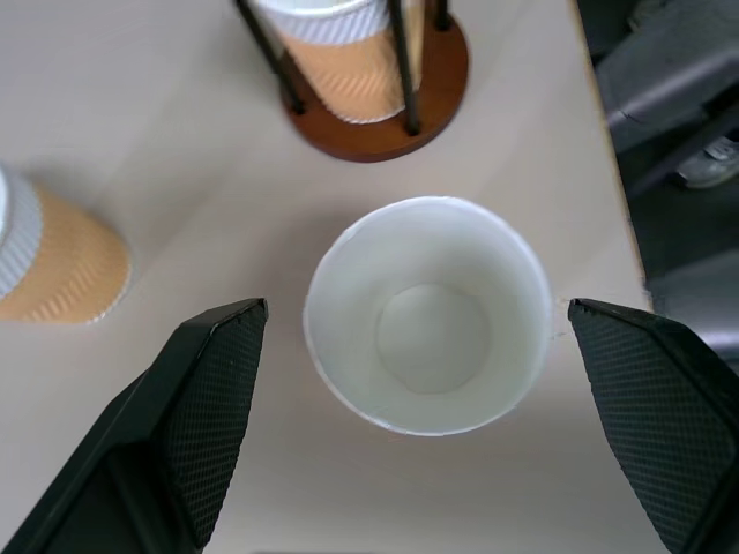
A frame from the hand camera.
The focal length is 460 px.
(1) the spot at pixel x=440, y=179 vs the spot at pixel x=678, y=414, which is further away
Solution: spot at pixel x=440, y=179
(2) the spot at pixel x=423, y=305 vs the spot at pixel x=549, y=324, which is further away
Solution: spot at pixel x=423, y=305
(3) the spot at pixel x=109, y=427 vs the spot at pixel x=198, y=221, which is further away
Solution: spot at pixel x=198, y=221
(4) What distance is there between the spot at pixel x=155, y=389 and the spot at pixel x=440, y=179 in metres? Leave out the unit.
Solution: 0.205
(5) how about the spot at pixel x=155, y=389, is it farther than 0.031 m from the camera
Return a boolean.
Solution: true
(6) Please compute the straight-line distance between the spot at pixel x=109, y=427 and the spot at pixel x=678, y=414. (Unit: metres) Leave out the unit.
Solution: 0.081
